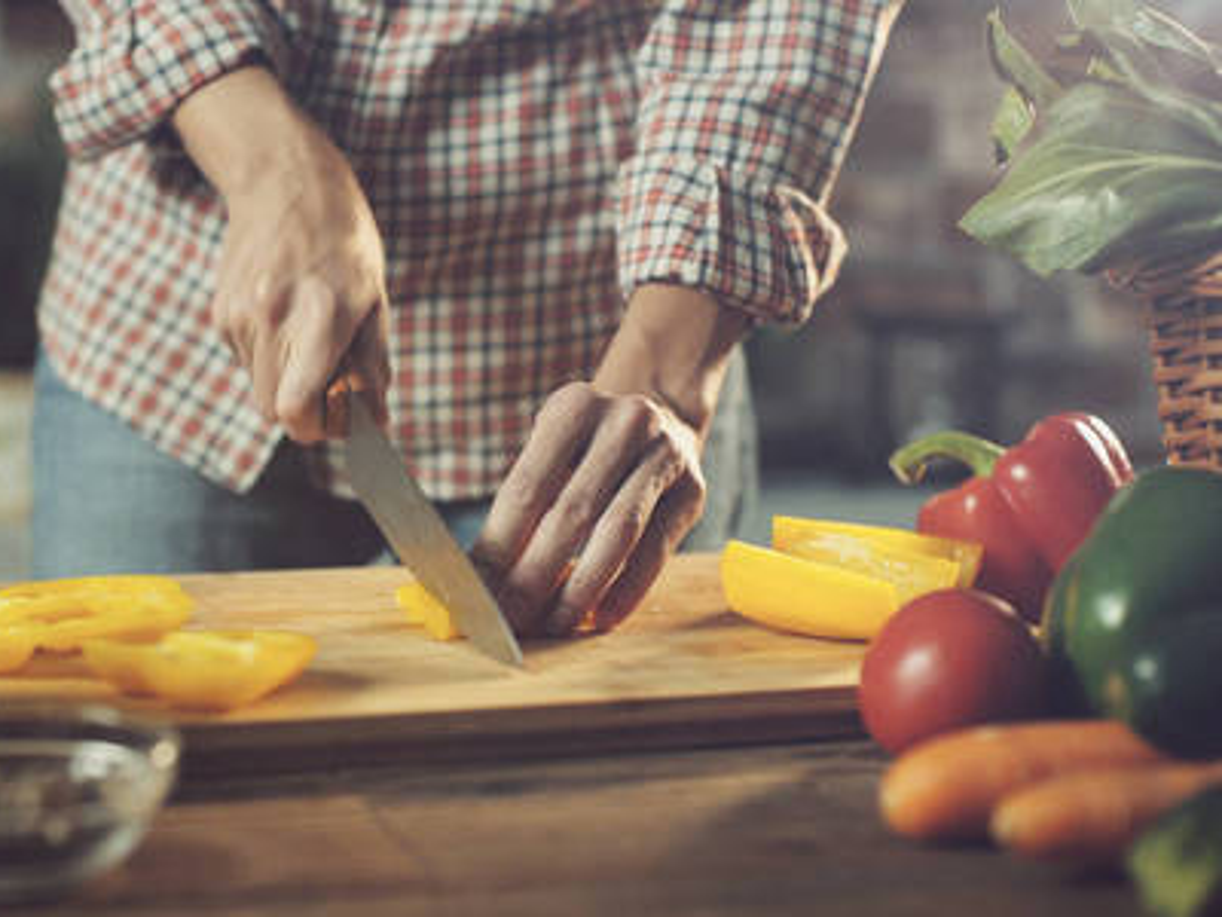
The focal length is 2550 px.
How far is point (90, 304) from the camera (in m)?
1.269
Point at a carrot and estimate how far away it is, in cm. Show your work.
Position in the image: (994, 771)
Endpoints: (881, 805), (1131, 732)
Span in pixels = sqrt((1131 - 881)^2 + (805 - 732)^2) = 260 px
Real span: about 7.6 cm
Distance from the camera = focal length * real span / span in pixels = 2550 * 7.6 / 260 = 74.5 cm
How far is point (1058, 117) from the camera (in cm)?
99.2
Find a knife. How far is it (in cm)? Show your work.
Position in the image: (417, 524)
Endpoints: (331, 386), (517, 667)
Span in pixels = sqrt((517 - 331)^2 + (667 - 386)^2) = 337 px
Real span: about 13.1 cm
Distance from the camera = focal length * real span / span in pixels = 2550 * 13.1 / 337 = 99.1 cm
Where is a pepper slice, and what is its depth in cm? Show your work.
Position in the image: (203, 664)
Endpoints: (87, 664), (310, 661)
Span in pixels = sqrt((310 - 87)^2 + (664 - 661)^2) = 223 px
Real span: about 7.5 cm
Distance from the camera = focal length * real span / span in pixels = 2550 * 7.5 / 223 = 85.8 cm
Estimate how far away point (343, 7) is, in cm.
120.5
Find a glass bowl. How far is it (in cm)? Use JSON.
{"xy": [4, 796], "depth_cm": 70.7}
